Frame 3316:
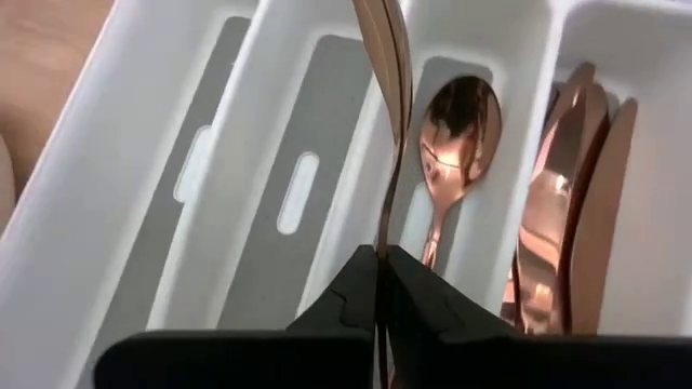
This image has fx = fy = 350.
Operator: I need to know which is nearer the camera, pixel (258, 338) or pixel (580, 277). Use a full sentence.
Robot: For pixel (258, 338) versus pixel (580, 277), closer to the camera is pixel (258, 338).
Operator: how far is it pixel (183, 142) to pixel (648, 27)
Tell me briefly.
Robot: Pixel (183, 142) and pixel (648, 27) are 21.3 cm apart.
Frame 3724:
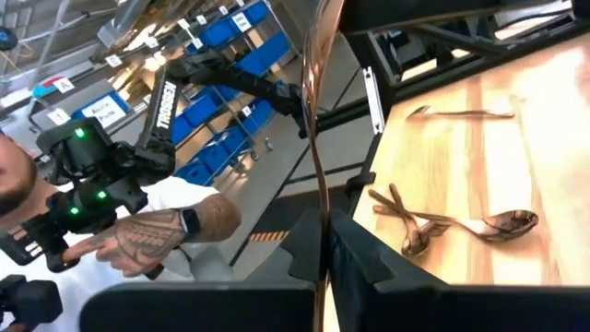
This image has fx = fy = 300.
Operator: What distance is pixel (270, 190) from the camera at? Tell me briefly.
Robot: Measured from the camera, pixel (270, 190) is 287.8 cm away.
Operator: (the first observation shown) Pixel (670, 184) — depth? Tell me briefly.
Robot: The photo places pixel (670, 184) at a depth of 13.3 cm.
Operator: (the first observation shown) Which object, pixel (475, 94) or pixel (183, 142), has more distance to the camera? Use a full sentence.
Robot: Given pixel (475, 94) and pixel (183, 142), the farther one from the lens is pixel (183, 142).
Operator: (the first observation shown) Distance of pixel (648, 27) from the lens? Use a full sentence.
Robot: The estimated depth of pixel (648, 27) from the camera is 13.5 cm.
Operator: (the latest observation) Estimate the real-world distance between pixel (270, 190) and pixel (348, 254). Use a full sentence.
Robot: The actual distance between pixel (270, 190) and pixel (348, 254) is close to 282.3 cm.
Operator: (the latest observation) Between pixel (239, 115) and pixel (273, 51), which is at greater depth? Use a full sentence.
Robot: Looking at pixel (239, 115) and pixel (273, 51), the one further back is pixel (273, 51).
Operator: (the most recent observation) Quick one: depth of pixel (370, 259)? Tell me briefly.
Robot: Pixel (370, 259) is at a depth of 6.8 cm.
